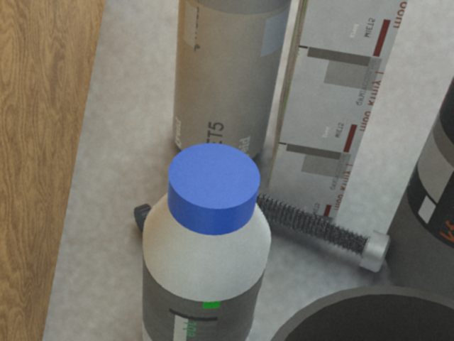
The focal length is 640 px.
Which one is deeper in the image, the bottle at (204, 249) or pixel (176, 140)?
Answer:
Pixel (176, 140).
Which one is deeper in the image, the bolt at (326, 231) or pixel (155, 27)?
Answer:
Pixel (155, 27).
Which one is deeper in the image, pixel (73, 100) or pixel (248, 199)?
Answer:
Pixel (73, 100).
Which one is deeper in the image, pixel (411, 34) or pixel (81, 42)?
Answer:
Pixel (411, 34).
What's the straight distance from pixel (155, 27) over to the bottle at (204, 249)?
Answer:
Roughly 265 millimetres.
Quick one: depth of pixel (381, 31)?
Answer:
Roughly 252 millimetres.
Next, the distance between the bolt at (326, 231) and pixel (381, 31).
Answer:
Roughly 101 millimetres.
